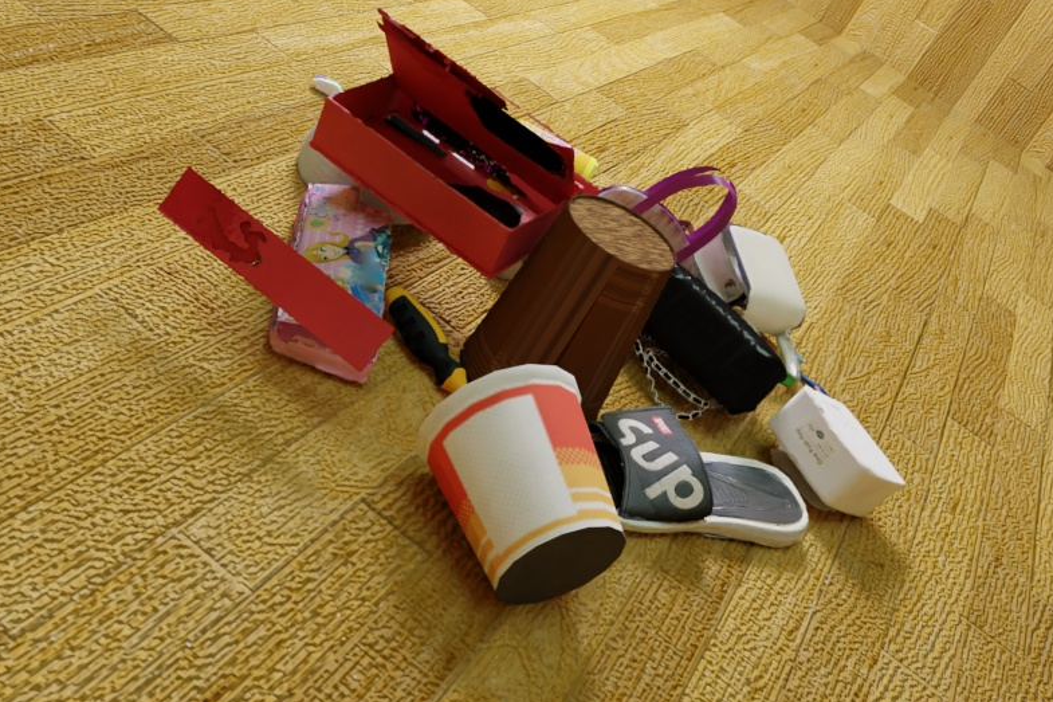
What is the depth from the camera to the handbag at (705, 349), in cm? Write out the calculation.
Edges: (657, 298), (769, 395)
Physical size across the line of sight: about 14.3 cm
Size in the image = sqrt((769 - 657)^2 + (395 - 298)^2) = 148 px
Focal length: about 1230 px
Depth = focal length * physical size / size in the image = 1230 * 14.3 / 148 = 118.8 cm
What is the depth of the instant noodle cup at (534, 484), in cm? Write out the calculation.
Edges: (485, 375), (559, 596)
Physical size across the line of sight: about 16.1 cm
Size in the image = sqrt((559 - 485)^2 + (596 - 375)^2) = 233 px
Depth = focal length * physical size / size in the image = 1230 * 16.1 / 233 = 85.0 cm
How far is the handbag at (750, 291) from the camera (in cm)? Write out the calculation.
Edges: (696, 252), (798, 379)
Physical size across the line of sight: about 17.4 cm
Size in the image = sqrt((798 - 696)^2 + (379 - 252)^2) = 163 px
Depth = focal length * physical size / size in the image = 1230 * 17.4 / 163 = 131.3 cm
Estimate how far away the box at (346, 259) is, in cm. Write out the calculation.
Edges: (360, 192), (316, 369)
Physical size across the line of sight: about 15.1 cm
Size in the image = sqrt((360 - 316)^2 + (369 - 192)^2) = 182 px
Depth = focal length * physical size / size in the image = 1230 * 15.1 / 182 = 102.0 cm
